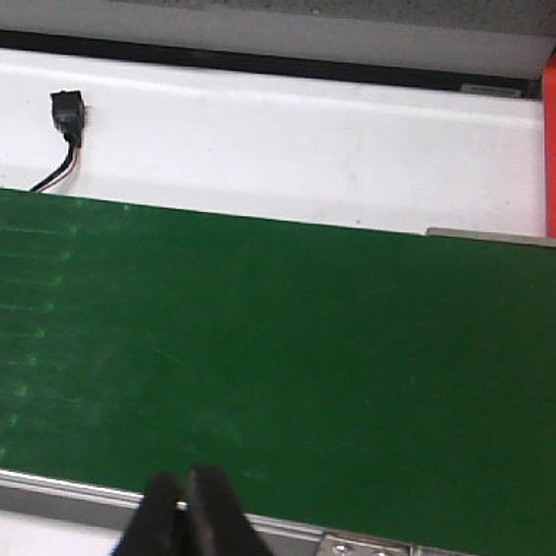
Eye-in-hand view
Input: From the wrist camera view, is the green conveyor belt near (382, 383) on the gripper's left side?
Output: No.
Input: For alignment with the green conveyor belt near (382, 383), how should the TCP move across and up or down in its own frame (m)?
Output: Move the gripper 0.082 metres to the right and 0.059 metres down.
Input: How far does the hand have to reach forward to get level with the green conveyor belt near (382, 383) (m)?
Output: 0.184 metres more.
